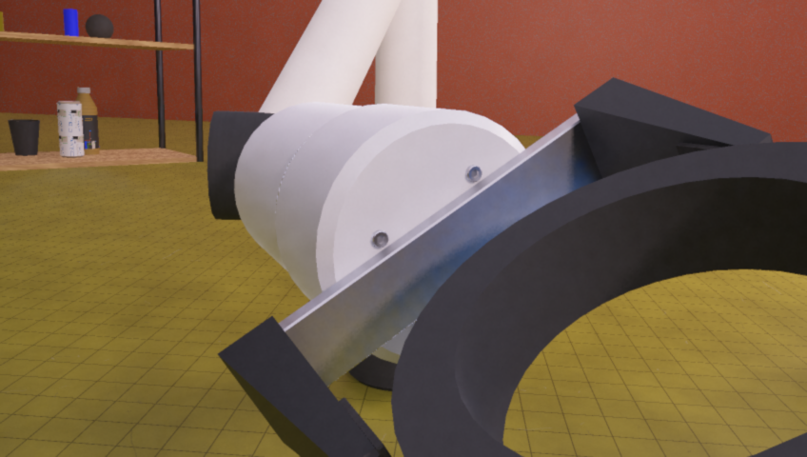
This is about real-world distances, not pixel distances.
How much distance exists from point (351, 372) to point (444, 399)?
404 mm

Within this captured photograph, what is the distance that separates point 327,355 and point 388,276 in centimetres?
2.7

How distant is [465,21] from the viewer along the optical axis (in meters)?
3.14

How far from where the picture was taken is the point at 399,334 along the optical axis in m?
0.20

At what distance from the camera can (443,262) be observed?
0.20 metres

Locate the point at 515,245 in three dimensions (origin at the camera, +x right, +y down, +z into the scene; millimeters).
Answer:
(26, 4, 158)

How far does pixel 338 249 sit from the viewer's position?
0.613 ft

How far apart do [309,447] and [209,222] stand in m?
0.95

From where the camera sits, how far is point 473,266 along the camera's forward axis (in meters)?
0.16

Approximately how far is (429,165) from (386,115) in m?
0.02

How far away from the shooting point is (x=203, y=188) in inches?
53.99

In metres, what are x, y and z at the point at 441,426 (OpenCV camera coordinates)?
(0.006, 0.034, 0.117)

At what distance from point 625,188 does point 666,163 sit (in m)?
0.01

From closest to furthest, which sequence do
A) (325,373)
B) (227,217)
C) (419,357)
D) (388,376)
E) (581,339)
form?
1. (419,357)
2. (325,373)
3. (227,217)
4. (388,376)
5. (581,339)

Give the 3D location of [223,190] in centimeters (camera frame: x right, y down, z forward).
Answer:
(-9.1, -1.9, 34.8)

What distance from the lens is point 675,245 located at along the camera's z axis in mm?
156

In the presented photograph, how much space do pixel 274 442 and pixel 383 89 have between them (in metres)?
0.25

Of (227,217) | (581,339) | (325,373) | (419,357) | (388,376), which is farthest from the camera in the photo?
(581,339)

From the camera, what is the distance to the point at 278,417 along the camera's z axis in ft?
0.51

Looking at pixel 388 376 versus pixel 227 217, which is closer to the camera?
pixel 227 217

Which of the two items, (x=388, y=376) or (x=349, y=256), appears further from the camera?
(x=388, y=376)

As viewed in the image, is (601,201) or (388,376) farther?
(388,376)

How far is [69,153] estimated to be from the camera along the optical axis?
65.31 inches
